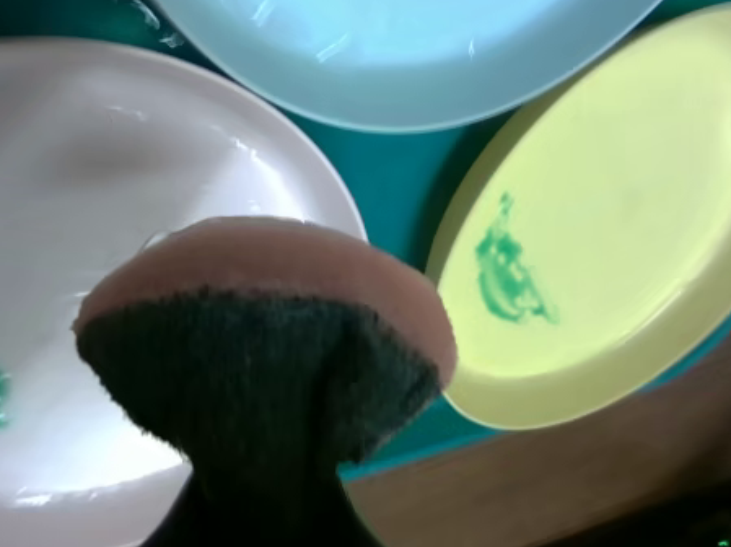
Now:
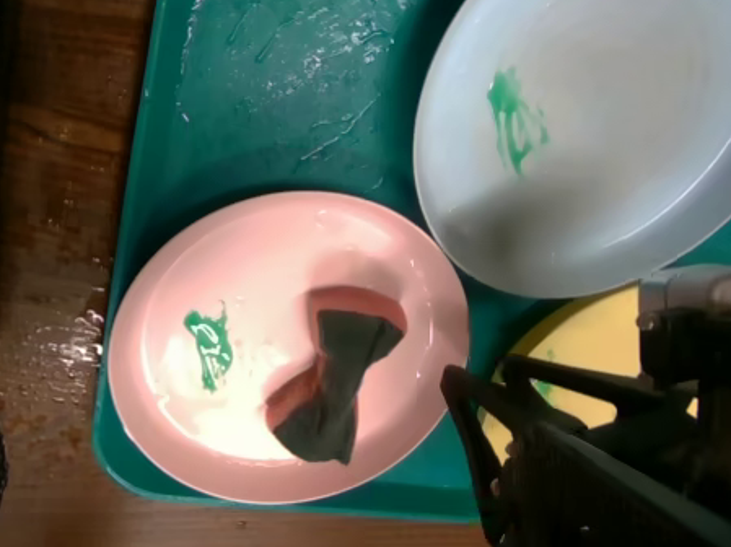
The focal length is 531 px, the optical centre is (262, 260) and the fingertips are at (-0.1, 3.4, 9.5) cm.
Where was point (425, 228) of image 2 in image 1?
[205, 63]
